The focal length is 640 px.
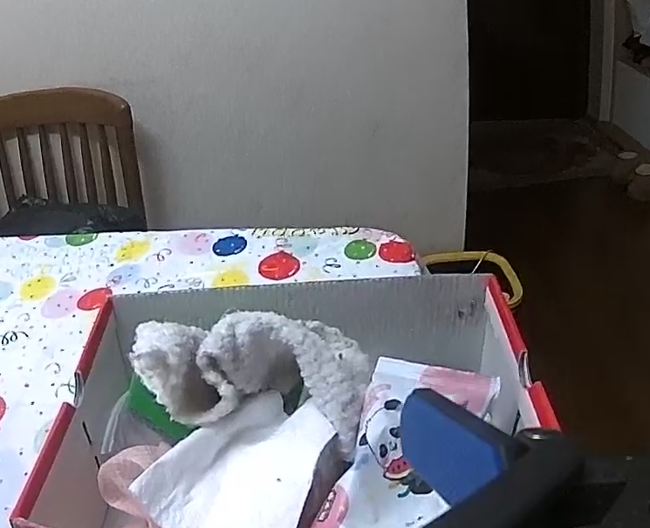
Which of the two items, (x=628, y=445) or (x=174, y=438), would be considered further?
(x=628, y=445)

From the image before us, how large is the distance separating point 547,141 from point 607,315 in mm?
1257

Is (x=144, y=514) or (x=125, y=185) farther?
(x=125, y=185)

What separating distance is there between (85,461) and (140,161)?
1.133 metres

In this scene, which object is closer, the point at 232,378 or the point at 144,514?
the point at 144,514

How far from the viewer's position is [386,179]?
4.829ft

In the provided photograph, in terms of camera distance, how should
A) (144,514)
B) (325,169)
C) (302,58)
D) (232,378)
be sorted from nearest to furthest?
(144,514), (232,378), (302,58), (325,169)

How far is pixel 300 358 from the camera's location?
36.2cm

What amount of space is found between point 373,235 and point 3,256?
44.0 centimetres

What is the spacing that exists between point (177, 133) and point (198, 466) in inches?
45.39

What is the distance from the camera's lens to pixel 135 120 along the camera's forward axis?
1.352 meters

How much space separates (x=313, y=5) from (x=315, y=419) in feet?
3.577

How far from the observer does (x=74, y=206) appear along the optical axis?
1356 millimetres

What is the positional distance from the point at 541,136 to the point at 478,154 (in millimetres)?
396

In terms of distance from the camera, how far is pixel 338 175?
1459 mm

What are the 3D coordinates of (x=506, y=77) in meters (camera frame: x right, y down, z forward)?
(0.881, -0.857, 2.910)

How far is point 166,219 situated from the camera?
147.6 cm

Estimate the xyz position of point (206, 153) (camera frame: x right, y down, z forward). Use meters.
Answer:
(-0.258, -0.244, 1.405)

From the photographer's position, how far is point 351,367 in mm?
382

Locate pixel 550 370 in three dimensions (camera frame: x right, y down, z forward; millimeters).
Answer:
(593, 272, 1607)

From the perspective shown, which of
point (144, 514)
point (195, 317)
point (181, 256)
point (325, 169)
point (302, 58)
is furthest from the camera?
point (325, 169)

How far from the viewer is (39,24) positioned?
4.006ft

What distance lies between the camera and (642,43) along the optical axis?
2613 millimetres
